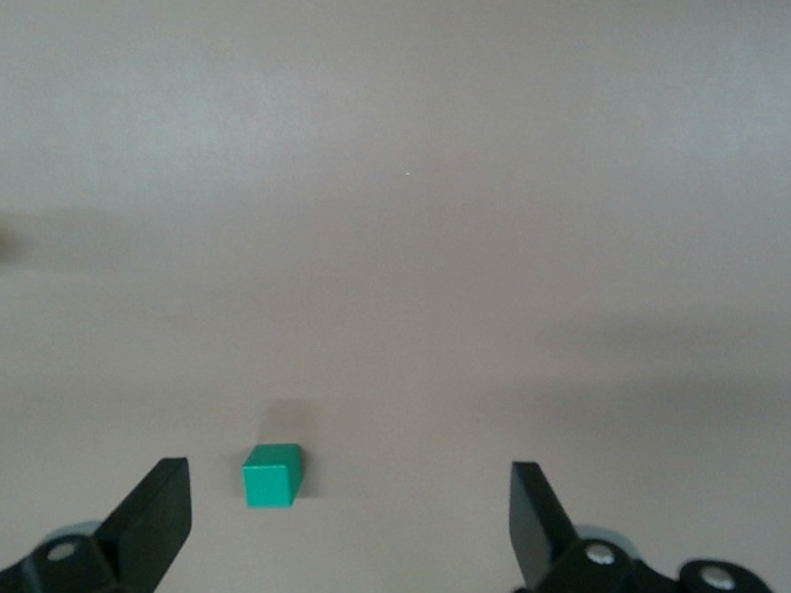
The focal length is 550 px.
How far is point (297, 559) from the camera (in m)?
0.636
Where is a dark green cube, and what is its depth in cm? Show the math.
Position in the image: (273, 475)
Endpoints: (272, 444), (272, 507)
Span in pixels = 507 − 444 = 63 px
Actual span ≈ 6.6 cm
Distance from the camera = focal length × actual span / span in pixels = 550 × 6.6 / 63 = 57.6 cm
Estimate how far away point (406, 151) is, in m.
0.551
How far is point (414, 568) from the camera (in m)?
0.629
